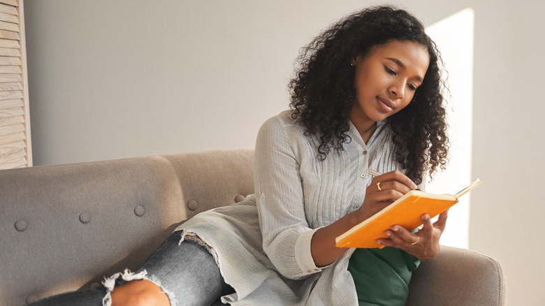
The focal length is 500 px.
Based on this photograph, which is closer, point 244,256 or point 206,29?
point 244,256

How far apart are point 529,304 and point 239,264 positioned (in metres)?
1.84

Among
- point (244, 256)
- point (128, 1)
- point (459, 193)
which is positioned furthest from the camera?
point (128, 1)

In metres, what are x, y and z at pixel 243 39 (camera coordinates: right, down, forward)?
(-0.13, -0.50, 2.20)

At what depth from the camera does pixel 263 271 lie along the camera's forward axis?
4.32 ft

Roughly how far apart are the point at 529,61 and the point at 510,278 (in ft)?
3.48

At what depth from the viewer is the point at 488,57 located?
2.38 metres

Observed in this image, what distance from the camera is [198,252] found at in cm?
123

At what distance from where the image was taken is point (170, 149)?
7.14 ft

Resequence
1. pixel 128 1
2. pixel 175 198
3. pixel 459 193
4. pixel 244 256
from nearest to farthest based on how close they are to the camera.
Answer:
pixel 459 193
pixel 244 256
pixel 175 198
pixel 128 1

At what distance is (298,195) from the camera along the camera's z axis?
4.33ft

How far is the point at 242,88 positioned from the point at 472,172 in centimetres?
120

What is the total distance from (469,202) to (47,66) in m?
2.03

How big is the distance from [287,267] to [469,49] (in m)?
1.65

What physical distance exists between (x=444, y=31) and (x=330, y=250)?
161cm

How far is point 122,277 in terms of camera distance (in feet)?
3.61

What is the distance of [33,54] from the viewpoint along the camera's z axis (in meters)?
2.05

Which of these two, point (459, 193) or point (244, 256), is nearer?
point (459, 193)

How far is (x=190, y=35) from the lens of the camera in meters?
2.14

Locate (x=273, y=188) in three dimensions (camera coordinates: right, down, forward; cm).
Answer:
(0, 9, 131)

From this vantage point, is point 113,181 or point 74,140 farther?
point 74,140

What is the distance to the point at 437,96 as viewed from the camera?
1.51 metres

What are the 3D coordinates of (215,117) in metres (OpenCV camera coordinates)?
(-0.25, -0.16, 2.21)
